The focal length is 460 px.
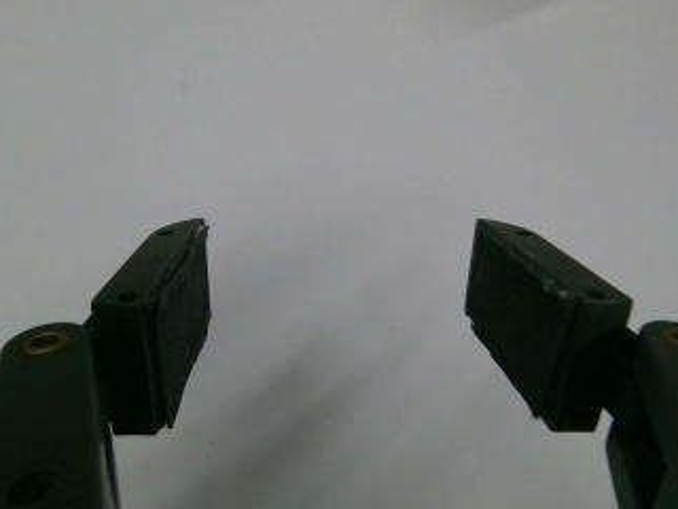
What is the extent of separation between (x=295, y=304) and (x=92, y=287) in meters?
0.064

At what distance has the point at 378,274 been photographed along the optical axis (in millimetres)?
158

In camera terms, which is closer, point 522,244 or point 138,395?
point 138,395

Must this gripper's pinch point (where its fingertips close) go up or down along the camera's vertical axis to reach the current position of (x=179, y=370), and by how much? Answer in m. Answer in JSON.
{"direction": "down", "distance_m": 0.026}

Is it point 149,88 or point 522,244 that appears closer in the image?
point 522,244

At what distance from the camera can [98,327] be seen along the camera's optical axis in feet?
0.231

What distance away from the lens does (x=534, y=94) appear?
0.732 feet

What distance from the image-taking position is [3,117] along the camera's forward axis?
6.51 inches

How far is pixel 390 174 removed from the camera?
0.597ft

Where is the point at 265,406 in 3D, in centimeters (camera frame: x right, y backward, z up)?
(-2.1, -13.0, -4.3)

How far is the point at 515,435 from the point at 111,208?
5.84 inches

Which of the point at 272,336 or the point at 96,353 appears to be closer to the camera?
the point at 96,353

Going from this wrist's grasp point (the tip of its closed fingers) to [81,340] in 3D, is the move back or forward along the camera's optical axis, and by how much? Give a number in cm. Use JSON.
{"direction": "back", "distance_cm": 3.9}

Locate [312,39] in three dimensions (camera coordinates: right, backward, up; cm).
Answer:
(-1.3, -21.8, 10.2)

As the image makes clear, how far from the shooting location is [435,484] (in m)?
0.127

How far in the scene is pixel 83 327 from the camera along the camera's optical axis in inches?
2.82

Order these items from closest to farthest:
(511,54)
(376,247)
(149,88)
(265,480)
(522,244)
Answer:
1. (522,244)
2. (265,480)
3. (376,247)
4. (149,88)
5. (511,54)

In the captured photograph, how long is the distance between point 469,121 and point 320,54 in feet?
0.245

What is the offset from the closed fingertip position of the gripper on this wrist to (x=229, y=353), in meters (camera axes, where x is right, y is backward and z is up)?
(-0.031, -0.028, -0.034)

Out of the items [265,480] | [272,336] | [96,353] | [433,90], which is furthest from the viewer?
[433,90]

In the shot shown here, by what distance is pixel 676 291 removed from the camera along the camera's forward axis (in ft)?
0.578

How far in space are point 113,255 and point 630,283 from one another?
0.599 ft

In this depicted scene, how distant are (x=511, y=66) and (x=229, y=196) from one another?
6.23 inches

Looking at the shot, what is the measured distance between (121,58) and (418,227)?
0.145 metres

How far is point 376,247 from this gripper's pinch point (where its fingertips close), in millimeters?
58

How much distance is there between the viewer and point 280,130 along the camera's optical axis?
185mm

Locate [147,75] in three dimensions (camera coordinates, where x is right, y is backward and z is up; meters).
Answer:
(-0.081, -0.189, 0.075)
